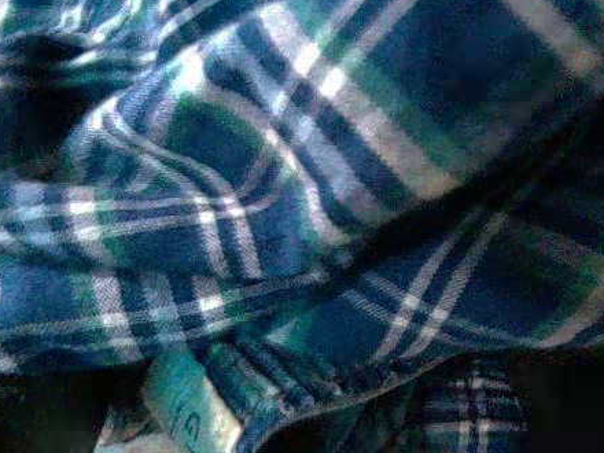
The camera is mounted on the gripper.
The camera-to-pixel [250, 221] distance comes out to 6 centimeters.
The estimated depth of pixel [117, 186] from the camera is 6 centimeters.
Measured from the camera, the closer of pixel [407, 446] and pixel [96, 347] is pixel [96, 347].
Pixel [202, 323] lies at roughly 6 centimeters from the camera.
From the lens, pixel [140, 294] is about 6 centimeters away.
